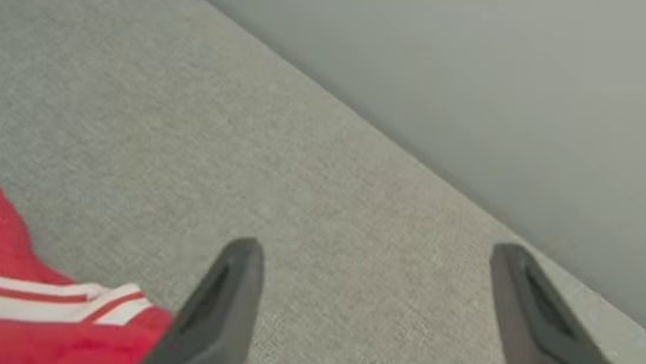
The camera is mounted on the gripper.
Q1. Compared with the surface at (320, 137), is the surface at (326, 257) farther from the camera? (yes/no)
A1. no

Q2. Can you tell me which is farther away, the surface at (208, 177) or the surface at (437, 181)?
A2. the surface at (437, 181)

Q3. So how far away from us is the surface at (341, 34) in this picture? I need it in mm.
A3. 598mm

Q4. Which one is farther, camera-wise: the surface at (357, 28) or the surface at (133, 47)?
A4. the surface at (357, 28)

